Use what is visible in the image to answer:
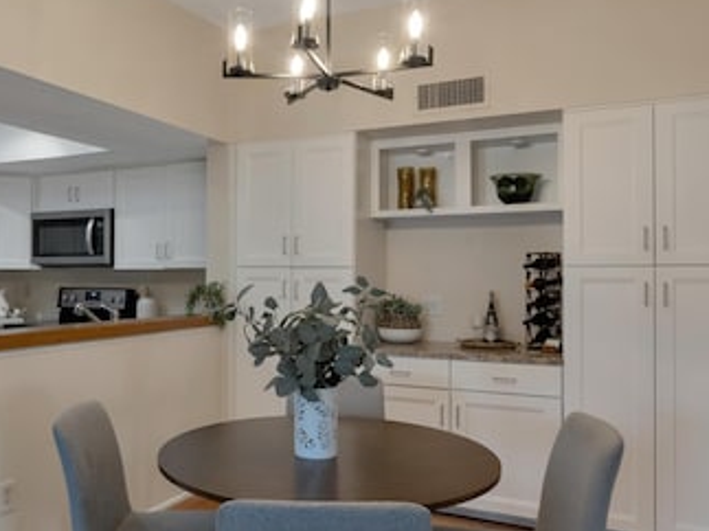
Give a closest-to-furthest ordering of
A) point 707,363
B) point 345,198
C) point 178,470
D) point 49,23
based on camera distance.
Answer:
point 178,470
point 49,23
point 707,363
point 345,198

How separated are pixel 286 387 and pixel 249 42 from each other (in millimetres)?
1079

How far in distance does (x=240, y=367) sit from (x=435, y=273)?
1.29m

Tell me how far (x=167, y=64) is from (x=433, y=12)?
1.44m

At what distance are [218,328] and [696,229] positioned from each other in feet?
8.07

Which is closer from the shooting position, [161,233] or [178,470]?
[178,470]

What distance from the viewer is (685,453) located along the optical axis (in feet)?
10.5

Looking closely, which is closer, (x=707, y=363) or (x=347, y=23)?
(x=707, y=363)

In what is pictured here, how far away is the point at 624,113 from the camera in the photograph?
3.31m

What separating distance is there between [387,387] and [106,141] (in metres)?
2.17

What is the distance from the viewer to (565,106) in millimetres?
3404

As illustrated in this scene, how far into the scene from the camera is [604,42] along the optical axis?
3346 mm

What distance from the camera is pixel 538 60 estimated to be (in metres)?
3.44

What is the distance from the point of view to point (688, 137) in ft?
10.5

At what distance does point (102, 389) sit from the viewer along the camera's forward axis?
298cm

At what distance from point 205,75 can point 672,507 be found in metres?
3.20

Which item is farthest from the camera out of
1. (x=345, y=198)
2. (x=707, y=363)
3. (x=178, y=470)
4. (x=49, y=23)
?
(x=345, y=198)

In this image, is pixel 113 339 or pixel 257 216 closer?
pixel 113 339

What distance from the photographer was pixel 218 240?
4.03 meters

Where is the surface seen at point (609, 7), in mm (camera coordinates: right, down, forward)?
(1163, -1209, 3341)

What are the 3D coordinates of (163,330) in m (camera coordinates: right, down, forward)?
(-1.02, 0.34, 3.42)

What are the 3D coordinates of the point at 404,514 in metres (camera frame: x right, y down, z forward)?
(0.09, 0.46, 1.25)

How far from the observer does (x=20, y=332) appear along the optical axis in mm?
2536
